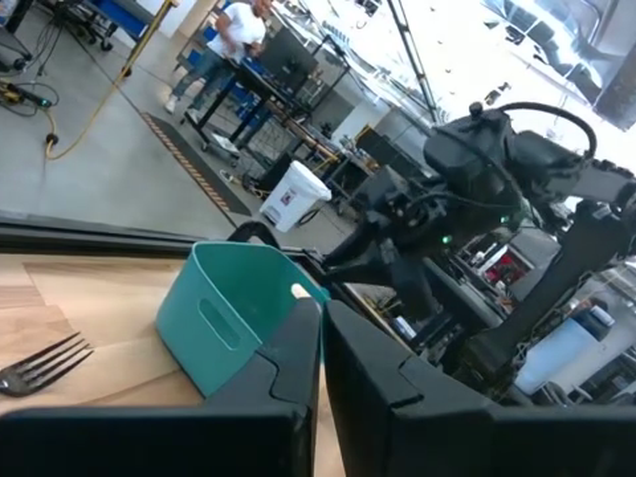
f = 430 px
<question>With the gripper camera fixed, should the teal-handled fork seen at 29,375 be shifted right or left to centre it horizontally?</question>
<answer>right</answer>
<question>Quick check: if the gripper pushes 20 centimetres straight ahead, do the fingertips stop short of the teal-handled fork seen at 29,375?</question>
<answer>no</answer>
